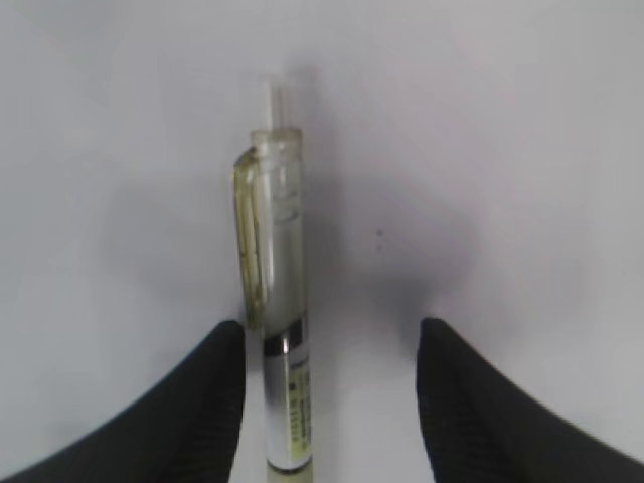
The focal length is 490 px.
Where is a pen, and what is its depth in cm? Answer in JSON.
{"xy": [274, 303], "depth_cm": 11.1}
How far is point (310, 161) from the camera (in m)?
0.112
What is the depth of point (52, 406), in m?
0.127
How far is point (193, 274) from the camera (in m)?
0.118
